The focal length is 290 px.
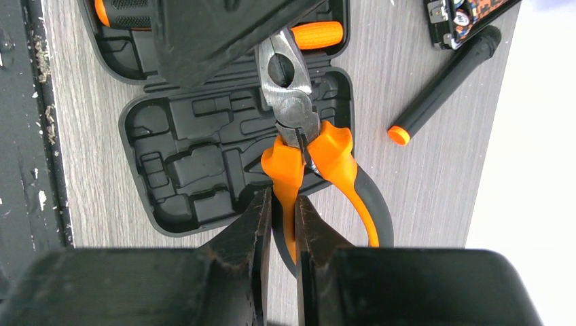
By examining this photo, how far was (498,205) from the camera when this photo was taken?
0.606 m

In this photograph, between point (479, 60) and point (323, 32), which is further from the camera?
point (479, 60)

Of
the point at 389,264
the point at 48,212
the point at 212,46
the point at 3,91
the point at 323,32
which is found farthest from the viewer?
the point at 323,32

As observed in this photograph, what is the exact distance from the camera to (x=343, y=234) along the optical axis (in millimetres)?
459

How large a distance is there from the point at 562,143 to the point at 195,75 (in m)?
0.660

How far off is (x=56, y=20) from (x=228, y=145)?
0.580 ft

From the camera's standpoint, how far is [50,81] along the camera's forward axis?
244mm

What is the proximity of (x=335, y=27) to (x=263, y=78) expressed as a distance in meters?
0.249

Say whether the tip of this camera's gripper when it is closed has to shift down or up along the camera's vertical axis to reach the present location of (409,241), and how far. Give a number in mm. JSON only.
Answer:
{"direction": "down", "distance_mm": 128}

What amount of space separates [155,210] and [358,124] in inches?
11.08

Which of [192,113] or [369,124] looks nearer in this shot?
[192,113]

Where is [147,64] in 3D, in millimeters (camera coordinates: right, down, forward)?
(-127, -89, 260)

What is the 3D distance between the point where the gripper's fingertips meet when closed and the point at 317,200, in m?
0.272

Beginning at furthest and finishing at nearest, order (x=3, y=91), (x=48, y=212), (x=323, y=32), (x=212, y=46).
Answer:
(x=323, y=32)
(x=48, y=212)
(x=3, y=91)
(x=212, y=46)

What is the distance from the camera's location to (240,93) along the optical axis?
31.9 cm

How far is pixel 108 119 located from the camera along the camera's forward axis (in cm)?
27.0

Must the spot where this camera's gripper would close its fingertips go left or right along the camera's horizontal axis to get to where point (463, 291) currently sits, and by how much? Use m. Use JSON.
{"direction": "right", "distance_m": 0.022}

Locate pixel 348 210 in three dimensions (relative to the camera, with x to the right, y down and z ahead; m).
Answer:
(0.090, 0.072, 0.450)

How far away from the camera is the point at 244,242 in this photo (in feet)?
0.268

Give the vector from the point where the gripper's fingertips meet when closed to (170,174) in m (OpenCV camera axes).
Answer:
(-0.114, -0.007, 0.139)

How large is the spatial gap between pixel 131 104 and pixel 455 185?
571 mm

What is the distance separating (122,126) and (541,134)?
2.203ft

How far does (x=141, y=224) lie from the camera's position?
30.8cm

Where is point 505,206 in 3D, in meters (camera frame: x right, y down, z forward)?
(0.442, 0.087, 0.596)

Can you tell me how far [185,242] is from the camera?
1.104ft

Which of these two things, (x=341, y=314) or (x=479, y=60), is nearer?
(x=341, y=314)

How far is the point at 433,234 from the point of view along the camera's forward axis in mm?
579
